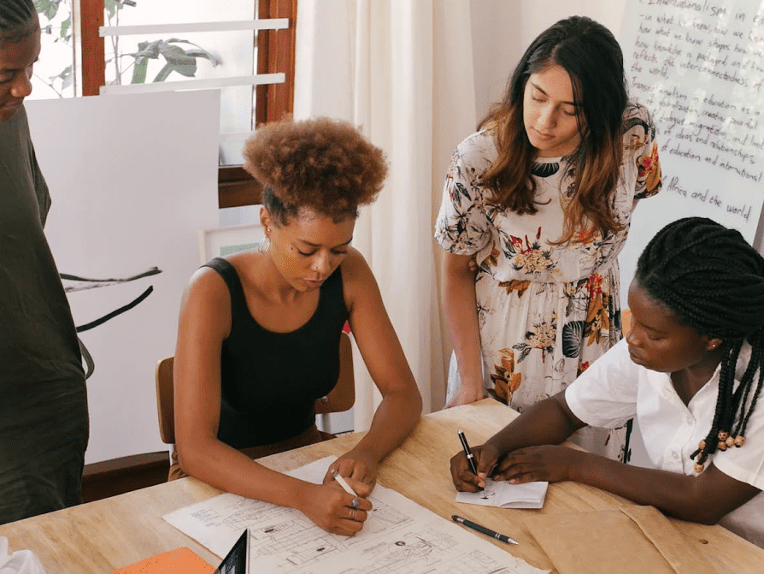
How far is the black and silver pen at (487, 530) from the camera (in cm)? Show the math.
Opposite edges: (450, 516), (516, 544)
Physical span across the line of sight ≈ 11.5 cm
Span in pixels = √((516 − 450)² + (544 − 516)²) = 72 px
Focal length ≈ 1170 px
Depth = focal length × physical span ÷ span in pixels = 1170 × 11.5 ÷ 72 = 186.9 cm
